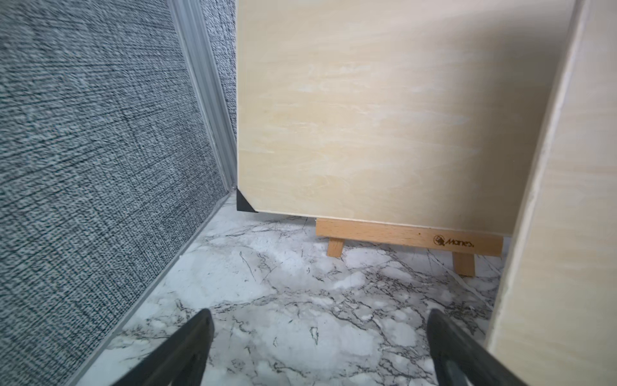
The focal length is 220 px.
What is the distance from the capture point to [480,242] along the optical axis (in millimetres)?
221

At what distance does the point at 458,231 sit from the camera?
9.11 inches

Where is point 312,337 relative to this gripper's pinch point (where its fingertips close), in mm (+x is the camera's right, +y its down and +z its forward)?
(-2, 73, 106)

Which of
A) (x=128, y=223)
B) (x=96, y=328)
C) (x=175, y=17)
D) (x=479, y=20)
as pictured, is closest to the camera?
(x=479, y=20)

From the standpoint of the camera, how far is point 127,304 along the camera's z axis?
0.989ft

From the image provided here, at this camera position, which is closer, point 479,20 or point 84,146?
point 479,20

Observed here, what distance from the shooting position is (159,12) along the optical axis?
0.36 metres

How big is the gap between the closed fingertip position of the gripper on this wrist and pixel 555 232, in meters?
0.13

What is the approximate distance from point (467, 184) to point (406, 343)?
16.3 centimetres

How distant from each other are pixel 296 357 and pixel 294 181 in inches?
6.81

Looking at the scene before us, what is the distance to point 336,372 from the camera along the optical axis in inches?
7.00

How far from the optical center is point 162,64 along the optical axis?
0.36 meters

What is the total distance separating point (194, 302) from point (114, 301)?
0.453 feet

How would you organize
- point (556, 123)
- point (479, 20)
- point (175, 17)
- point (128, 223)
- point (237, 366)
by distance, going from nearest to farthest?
point (556, 123) → point (237, 366) → point (479, 20) → point (128, 223) → point (175, 17)

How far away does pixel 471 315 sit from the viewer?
0.680 ft

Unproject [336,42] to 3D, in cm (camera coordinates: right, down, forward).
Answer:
(2.4, -16.0, 23.8)

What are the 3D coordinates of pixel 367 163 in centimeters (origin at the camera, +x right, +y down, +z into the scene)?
(6.0, -3.6, 25.1)

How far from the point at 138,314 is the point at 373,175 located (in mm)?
302

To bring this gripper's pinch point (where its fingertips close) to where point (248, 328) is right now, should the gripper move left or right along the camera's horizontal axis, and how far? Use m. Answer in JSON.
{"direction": "left", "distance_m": 0.067}

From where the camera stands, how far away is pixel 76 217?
0.25 meters

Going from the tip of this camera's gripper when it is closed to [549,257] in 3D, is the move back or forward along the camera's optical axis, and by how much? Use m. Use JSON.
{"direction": "forward", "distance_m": 0.020}

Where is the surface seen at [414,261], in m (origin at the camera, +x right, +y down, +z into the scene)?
(0.121, 0.075, 0.263)

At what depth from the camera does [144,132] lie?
1.095 ft

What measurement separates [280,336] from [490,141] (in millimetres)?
279

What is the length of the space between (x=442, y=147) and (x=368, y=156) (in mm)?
78

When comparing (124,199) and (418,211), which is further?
(124,199)

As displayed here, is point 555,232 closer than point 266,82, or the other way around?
point 555,232
